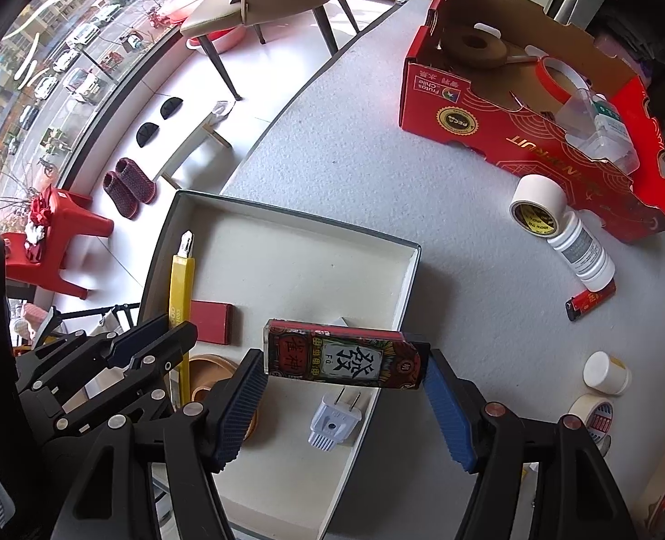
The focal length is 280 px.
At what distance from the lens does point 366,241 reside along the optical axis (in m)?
0.206

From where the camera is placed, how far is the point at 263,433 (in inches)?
8.22

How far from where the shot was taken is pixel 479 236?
0.705ft

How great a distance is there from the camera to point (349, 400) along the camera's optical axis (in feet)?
0.665

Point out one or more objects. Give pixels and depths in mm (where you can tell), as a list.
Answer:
- white bottle (585, 253): 165 mm
- white tape roll (535, 208)
- white plug (335, 417): 189 mm
- small white jar (605, 371)
- decorated card box (341, 356): 108 mm
- red lighter (588, 302)

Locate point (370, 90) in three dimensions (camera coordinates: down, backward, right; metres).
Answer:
(-0.188, -0.249, 0.038)

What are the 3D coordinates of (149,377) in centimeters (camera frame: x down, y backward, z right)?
(5.2, -10.9, -9.1)

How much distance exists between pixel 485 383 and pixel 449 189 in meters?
0.170

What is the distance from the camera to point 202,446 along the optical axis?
6.1cm

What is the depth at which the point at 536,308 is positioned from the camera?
0.651 ft

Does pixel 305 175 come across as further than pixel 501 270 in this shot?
Yes

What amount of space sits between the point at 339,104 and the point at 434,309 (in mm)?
216

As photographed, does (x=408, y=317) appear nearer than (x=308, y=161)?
Yes

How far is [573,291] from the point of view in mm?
194

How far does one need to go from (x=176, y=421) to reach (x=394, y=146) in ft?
0.836

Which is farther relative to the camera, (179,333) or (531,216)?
(531,216)

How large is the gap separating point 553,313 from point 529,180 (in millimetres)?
121

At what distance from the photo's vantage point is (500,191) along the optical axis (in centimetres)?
21.8
